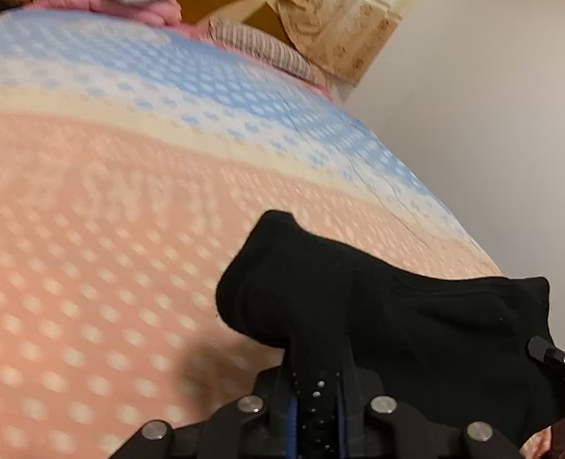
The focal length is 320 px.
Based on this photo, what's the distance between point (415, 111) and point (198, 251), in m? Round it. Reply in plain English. Measured point to point, point (415, 111) and point (198, 251) are 2.10 metres apart.
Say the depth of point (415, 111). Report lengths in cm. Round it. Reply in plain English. The distance between the lens and point (415, 111) is 191 centimetres.
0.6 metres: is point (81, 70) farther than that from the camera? nope
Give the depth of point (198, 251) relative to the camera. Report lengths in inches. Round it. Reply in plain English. The camera is separated from point (198, 251) by 9 inches.
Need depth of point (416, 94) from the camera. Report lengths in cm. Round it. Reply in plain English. The distance between the lens and point (416, 94) is 192 centimetres.
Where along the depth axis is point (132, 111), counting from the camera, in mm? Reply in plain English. From where the picture was taken, point (132, 111) is about 350 millimetres away.
